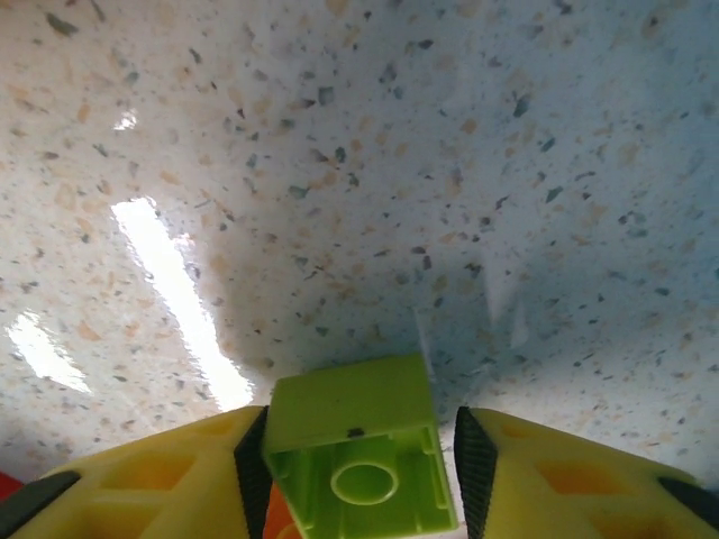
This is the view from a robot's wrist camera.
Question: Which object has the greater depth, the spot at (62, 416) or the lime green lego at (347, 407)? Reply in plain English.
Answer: Of the pair the spot at (62, 416) and the lime green lego at (347, 407), the one farther out is the spot at (62, 416).

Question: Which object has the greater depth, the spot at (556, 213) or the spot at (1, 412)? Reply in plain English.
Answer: Of the pair the spot at (556, 213) and the spot at (1, 412), the one farther out is the spot at (1, 412).

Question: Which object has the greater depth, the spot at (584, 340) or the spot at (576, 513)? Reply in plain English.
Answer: Of the pair the spot at (584, 340) and the spot at (576, 513), the one farther out is the spot at (584, 340).

